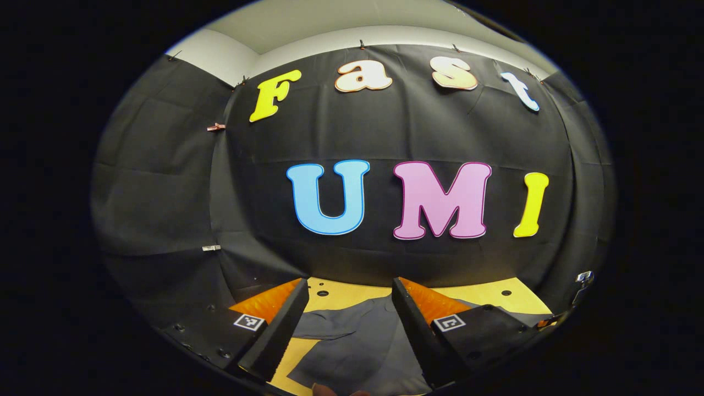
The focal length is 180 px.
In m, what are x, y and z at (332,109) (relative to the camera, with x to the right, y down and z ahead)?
(-0.077, -0.421, 0.613)

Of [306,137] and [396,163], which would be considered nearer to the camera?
[396,163]

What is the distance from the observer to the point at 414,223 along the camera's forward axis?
592 millimetres

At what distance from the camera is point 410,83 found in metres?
0.512

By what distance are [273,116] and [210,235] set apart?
74.5 cm

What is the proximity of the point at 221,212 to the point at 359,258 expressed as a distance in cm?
73.9

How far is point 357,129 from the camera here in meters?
0.601

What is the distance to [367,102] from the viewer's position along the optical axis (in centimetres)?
57.6

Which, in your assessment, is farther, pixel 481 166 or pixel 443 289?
pixel 443 289

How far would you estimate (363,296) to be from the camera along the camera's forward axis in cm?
68.7

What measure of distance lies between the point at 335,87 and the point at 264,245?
2.985 ft

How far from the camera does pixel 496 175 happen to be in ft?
1.569

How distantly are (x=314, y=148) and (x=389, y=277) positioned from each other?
69.5 cm

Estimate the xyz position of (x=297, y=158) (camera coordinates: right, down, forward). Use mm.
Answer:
(-220, -200, 675)

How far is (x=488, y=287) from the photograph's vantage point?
1.807 ft

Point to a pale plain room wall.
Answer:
(308, 47)

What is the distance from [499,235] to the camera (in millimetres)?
507

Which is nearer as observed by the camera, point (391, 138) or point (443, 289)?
point (391, 138)
